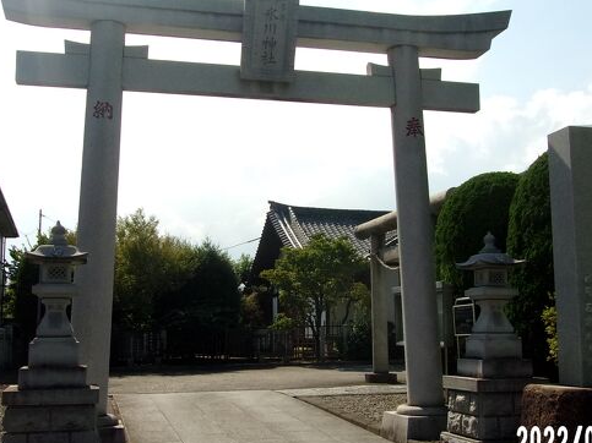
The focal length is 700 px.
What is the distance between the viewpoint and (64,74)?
28.5 feet

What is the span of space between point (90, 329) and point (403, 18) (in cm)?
591

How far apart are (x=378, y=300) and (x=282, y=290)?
898 centimetres

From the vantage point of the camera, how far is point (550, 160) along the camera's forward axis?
7.76m

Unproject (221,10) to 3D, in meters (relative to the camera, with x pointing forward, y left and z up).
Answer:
(9.18, 0.98, 2.76)

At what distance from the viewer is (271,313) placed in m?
37.0

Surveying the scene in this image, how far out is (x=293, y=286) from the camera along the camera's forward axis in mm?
24800

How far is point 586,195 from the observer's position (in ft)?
23.9

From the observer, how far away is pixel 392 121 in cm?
985

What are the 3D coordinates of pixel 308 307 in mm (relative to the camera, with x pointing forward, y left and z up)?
(25069, -440, -3097)

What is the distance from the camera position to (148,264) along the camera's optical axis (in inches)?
990

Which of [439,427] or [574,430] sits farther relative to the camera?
[439,427]

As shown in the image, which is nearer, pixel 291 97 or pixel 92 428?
pixel 92 428

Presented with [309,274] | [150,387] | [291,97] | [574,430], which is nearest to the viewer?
[574,430]

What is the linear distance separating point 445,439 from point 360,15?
575 cm

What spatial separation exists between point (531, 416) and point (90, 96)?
6288 millimetres

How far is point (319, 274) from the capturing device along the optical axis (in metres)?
24.3

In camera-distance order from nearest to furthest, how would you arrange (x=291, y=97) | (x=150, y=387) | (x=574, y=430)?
(x=574, y=430), (x=291, y=97), (x=150, y=387)

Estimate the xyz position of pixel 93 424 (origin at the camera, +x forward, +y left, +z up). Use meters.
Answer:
(7.25, 2.09, -2.10)

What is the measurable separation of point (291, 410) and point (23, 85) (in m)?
6.75

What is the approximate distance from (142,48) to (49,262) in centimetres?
303

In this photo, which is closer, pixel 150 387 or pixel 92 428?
pixel 92 428

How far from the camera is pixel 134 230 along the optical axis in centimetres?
2577
